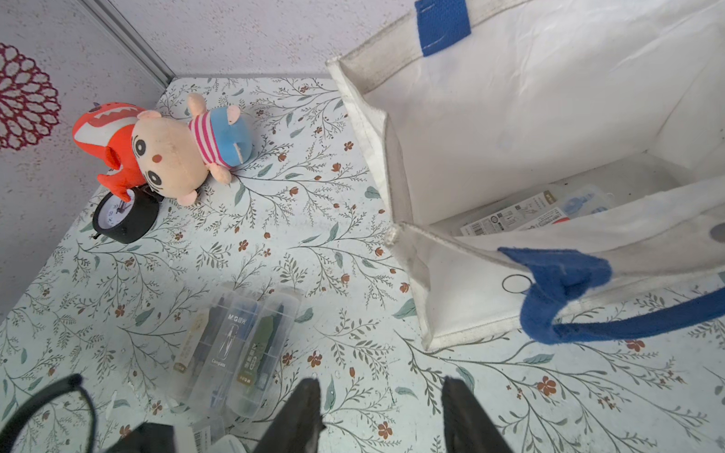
### The surface at column 201, row 397 — depth (centimetres)? Leave out the unit.
37.5

### Would you say the surface at column 403, row 110 or the surface at column 236, row 83 is farther from the camera?
surface at column 236, row 83

### Are the camera and the surface at column 549, row 177 separated by more than 70 centimetres? Yes or no?
no

### From the camera's point of view, how much farther is the surface at column 646, row 390 than the surface at column 654, row 263 (centimetres)? Leave out the unit.
13.7

